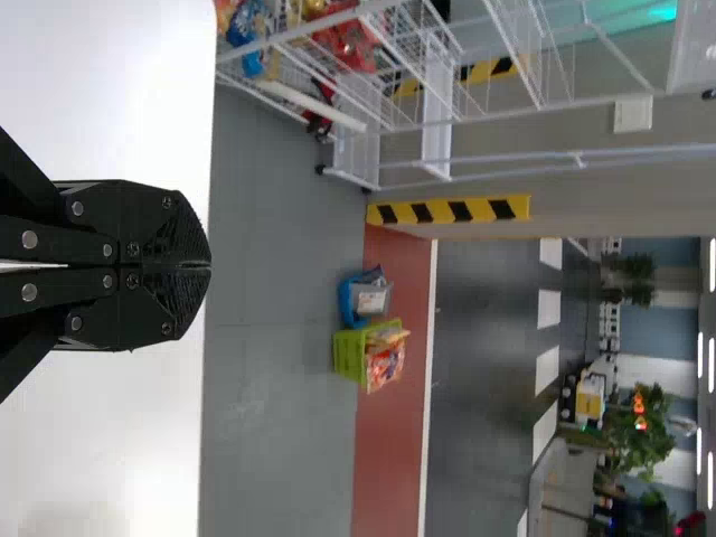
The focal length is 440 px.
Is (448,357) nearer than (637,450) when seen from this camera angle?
Yes

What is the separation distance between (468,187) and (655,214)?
72.6 centimetres

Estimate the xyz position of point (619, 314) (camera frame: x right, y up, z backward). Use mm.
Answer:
(7433, -1442, -12369)

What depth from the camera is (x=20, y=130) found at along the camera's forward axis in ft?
1.09

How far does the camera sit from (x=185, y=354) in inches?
17.84

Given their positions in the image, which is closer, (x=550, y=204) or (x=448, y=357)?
(x=550, y=204)

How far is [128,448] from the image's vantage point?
40.4 cm

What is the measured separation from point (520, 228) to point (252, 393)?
57.93 inches

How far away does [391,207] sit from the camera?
2175 millimetres

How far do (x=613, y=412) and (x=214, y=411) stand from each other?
8.66 metres

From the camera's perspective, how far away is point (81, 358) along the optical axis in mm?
370

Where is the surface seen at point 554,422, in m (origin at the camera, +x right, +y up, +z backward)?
(3.257, -2.617, -7.210)

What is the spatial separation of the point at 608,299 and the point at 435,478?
1154.7 centimetres

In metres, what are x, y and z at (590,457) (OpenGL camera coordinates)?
(4.827, -4.003, -9.020)

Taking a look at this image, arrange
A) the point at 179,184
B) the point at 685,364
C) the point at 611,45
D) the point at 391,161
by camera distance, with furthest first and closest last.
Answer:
the point at 685,364 → the point at 391,161 → the point at 611,45 → the point at 179,184

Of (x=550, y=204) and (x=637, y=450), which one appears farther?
(x=637, y=450)

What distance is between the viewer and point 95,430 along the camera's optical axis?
1.246 feet

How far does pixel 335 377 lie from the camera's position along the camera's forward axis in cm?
204.6

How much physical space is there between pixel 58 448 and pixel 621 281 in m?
14.25

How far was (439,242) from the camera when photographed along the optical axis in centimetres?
308.9

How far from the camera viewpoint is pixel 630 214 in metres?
1.68

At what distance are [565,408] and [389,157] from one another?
23.717ft

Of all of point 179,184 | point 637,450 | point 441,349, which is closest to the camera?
point 179,184
